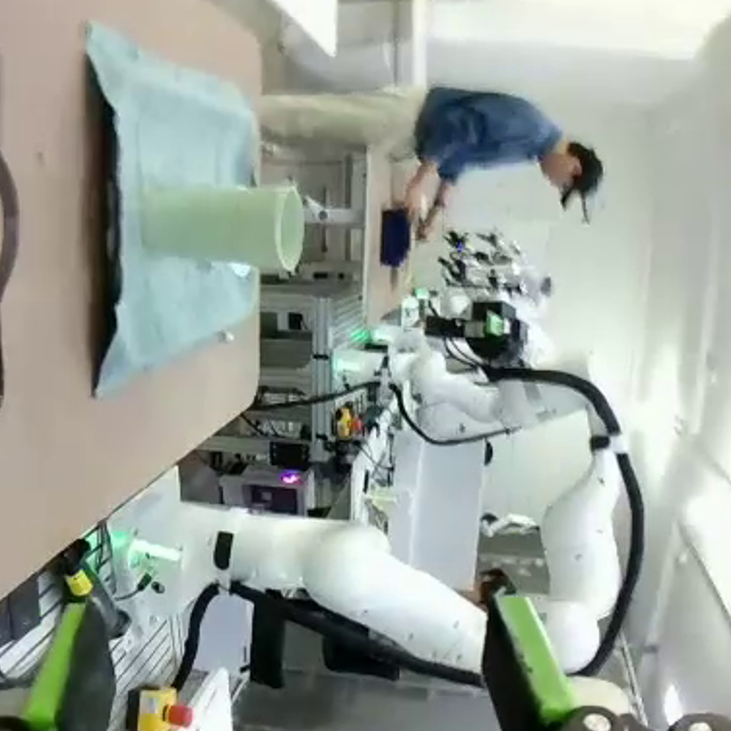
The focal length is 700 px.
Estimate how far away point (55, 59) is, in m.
0.525
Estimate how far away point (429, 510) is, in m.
2.838
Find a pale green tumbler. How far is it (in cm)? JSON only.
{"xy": [233, 225], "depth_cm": 67.7}
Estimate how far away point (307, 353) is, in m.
2.833
